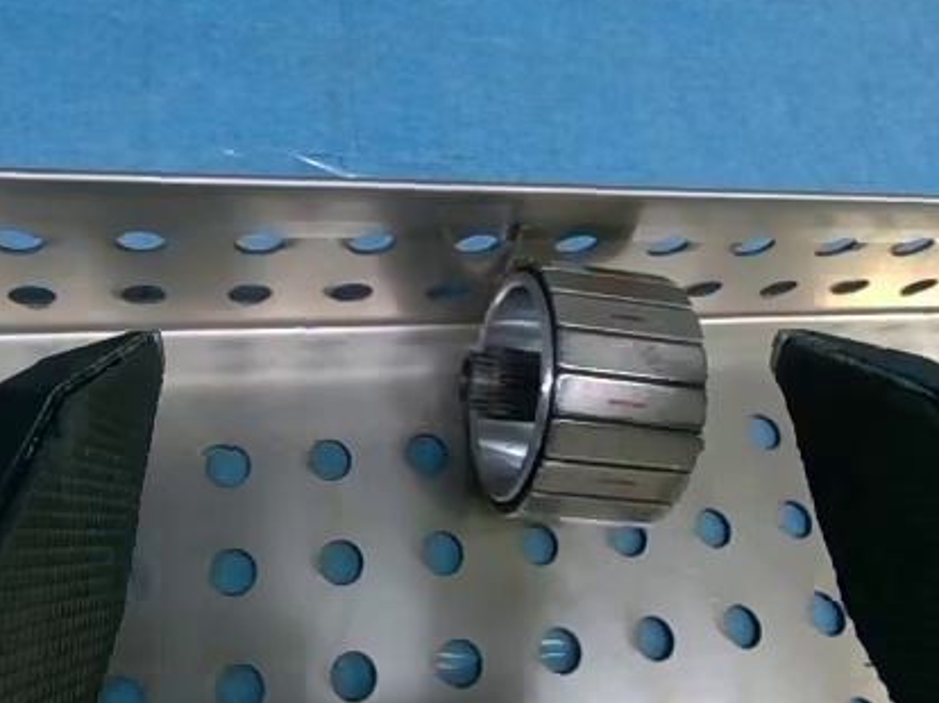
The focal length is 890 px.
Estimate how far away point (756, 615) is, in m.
0.134
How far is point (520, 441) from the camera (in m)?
0.123
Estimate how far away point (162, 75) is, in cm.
15.3
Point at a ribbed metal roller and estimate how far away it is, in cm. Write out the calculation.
Location: (584, 388)
Edge pixels: (574, 519), (592, 268)
Span in pixels = √((592 - 574)² + (519 - 268)²) = 252 px
Physical span ≈ 3.3 cm
Depth = focal length · physical span / span in pixels = 890 · 3.3 / 252 = 11.7 cm
